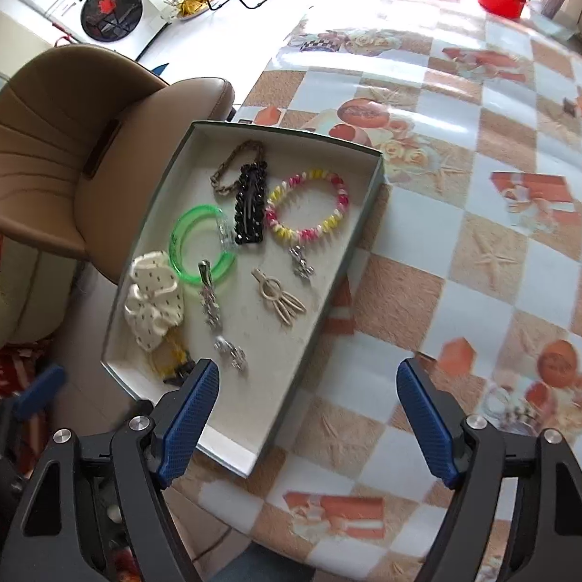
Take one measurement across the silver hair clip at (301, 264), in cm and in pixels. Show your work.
Real span: about 3.2 cm
Edges: (292, 246), (308, 279)
Span in pixels = sqrt((308 - 292)^2 + (279 - 246)^2) = 37 px
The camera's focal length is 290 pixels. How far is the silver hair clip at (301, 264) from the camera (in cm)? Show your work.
Distance = focal length * real span / span in pixels = 290 * 3.2 / 37 = 25.1 cm
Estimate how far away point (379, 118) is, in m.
0.246
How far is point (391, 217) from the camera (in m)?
0.235
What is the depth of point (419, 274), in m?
0.224
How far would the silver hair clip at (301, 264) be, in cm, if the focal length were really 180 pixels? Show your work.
Distance = focal length * real span / span in pixels = 180 * 3.2 / 37 = 15.6 cm
